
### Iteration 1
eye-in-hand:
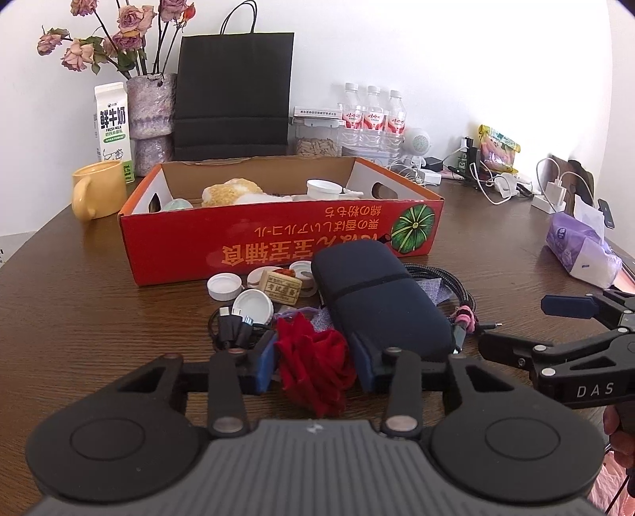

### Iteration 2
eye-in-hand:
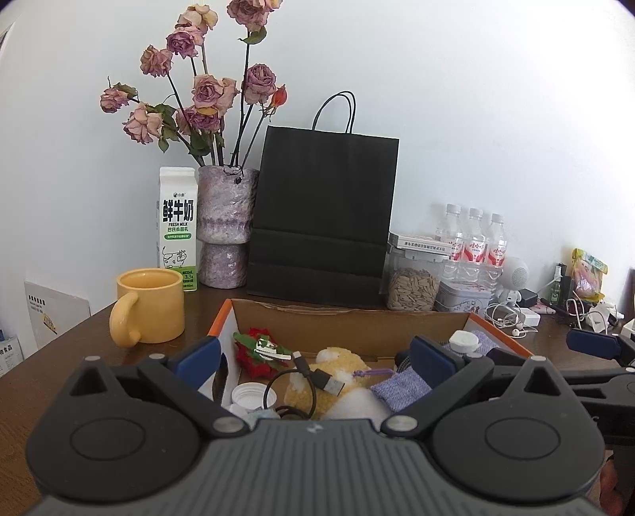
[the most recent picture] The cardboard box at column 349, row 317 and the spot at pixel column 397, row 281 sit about 9.1 inches from each other.
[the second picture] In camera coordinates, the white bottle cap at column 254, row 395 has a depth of 9.7 inches.
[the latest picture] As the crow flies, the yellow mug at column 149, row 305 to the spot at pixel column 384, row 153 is 17.9 inches.
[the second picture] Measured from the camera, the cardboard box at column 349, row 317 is 13.9 inches away.
